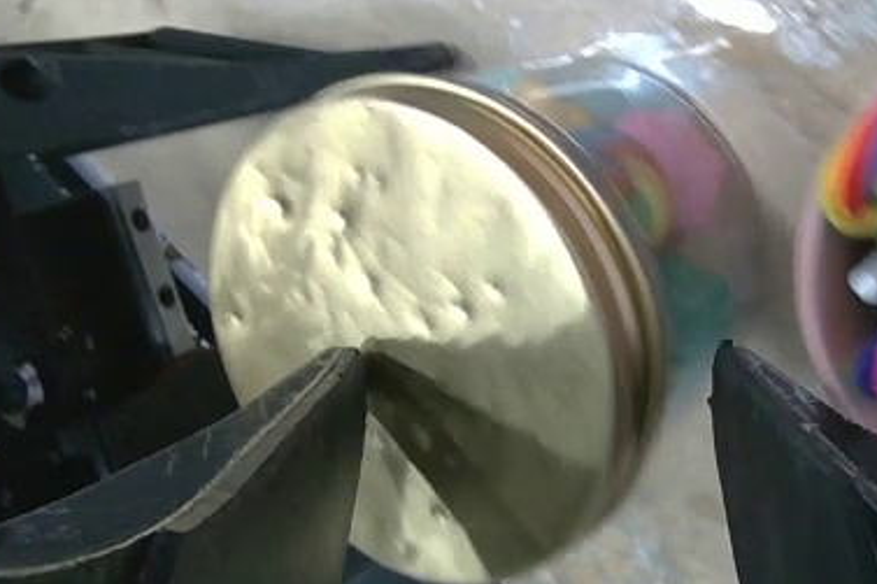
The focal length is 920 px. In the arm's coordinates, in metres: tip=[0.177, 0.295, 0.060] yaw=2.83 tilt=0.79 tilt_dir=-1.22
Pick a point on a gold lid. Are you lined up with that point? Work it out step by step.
Gold lid: at (384, 231)
Spot straight below the gripper: (537, 361)
Error right in the picture ≈ -0.017 m
Error up in the picture ≈ 0.023 m
Picture right, in the arm's axes = (cos(yaw), sin(yaw)) = (cos(2.83), sin(2.83)) = (-0.952, 0.307)
Picture up, in the arm's axes = (-sin(yaw), cos(yaw)) = (-0.307, -0.952)
Move = error right · picture right + error up · picture up = -0.017 · (-0.952, 0.307) + 0.023 · (-0.307, -0.952) = (0.009, -0.027) m
New position = tip + move = (0.177, 0.295) + (0.009, -0.027) = (0.186, 0.268) m
Distance to move = √(0.009² + (-0.027)²) = 0.028 m
Lined up (within 0.02 m)? 0.028 ≥ 0.02, so no
